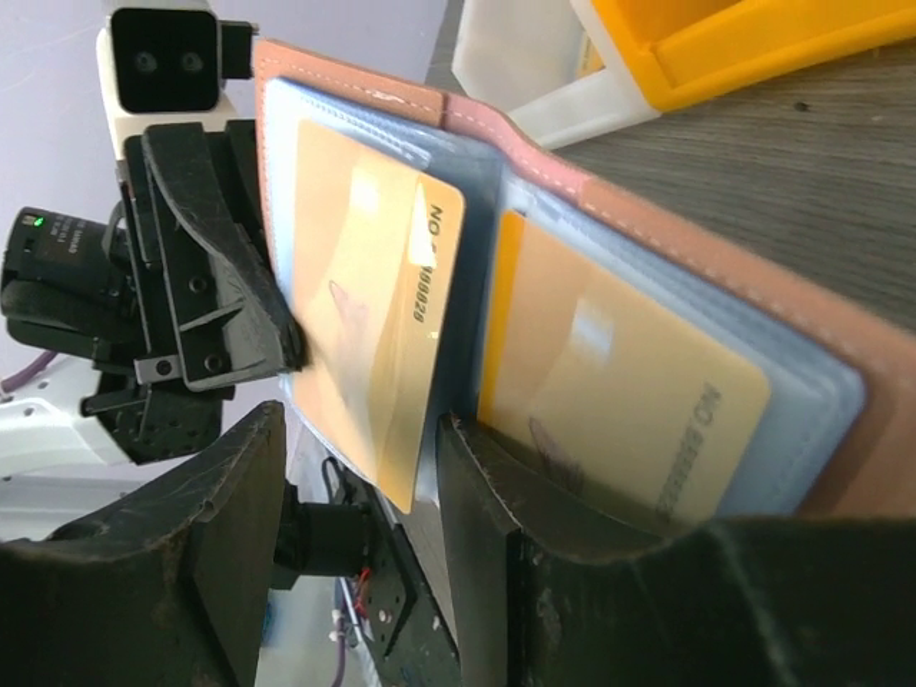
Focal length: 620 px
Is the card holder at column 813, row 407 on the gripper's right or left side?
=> right
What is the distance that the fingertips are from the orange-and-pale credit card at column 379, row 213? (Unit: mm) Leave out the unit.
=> 49
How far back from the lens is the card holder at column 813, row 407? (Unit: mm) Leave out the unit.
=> 75
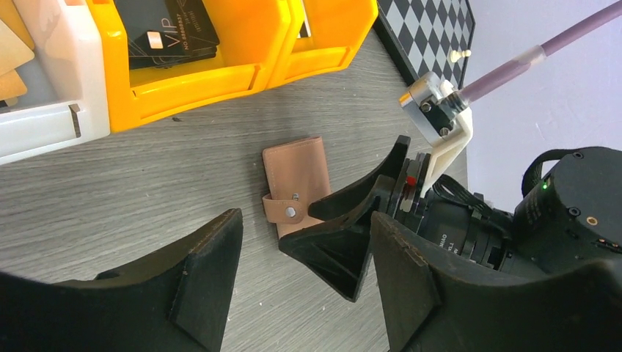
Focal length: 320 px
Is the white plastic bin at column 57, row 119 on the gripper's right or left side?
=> left
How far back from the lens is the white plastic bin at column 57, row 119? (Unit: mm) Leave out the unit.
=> 151
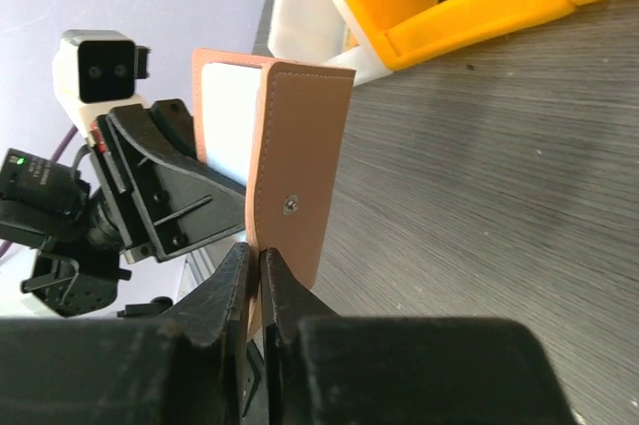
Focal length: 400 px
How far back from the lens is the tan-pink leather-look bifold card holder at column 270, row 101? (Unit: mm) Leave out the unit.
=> 122
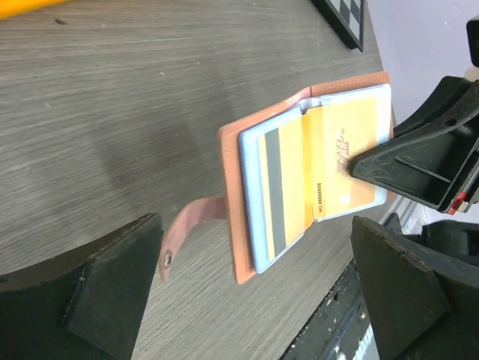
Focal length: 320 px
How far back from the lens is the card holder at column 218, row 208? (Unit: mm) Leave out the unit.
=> 192
